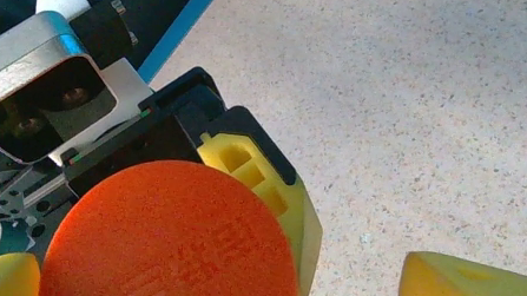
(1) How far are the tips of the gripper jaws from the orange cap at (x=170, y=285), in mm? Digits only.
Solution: 12
